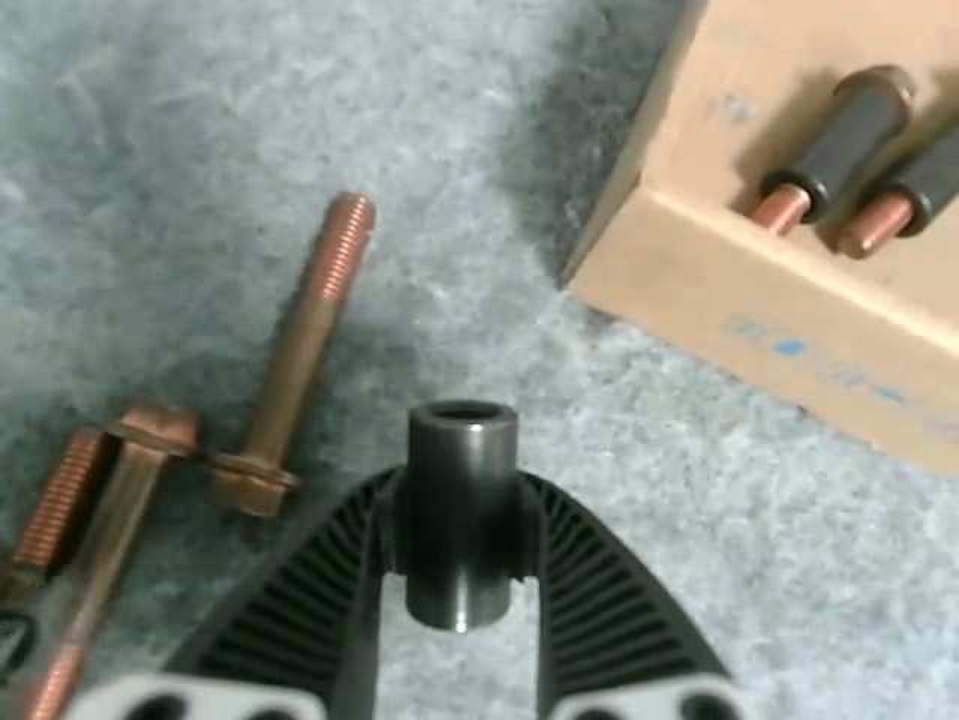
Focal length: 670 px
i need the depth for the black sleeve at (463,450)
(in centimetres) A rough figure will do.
About 11cm from the camera.
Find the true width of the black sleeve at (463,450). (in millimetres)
It measures about 22mm.
